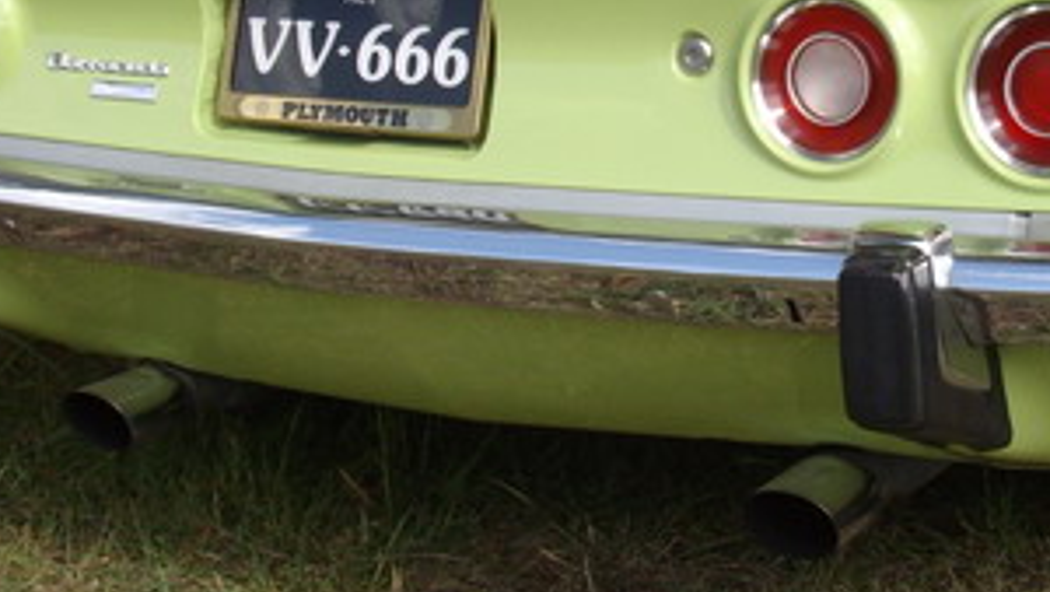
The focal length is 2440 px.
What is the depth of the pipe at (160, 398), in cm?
268.9
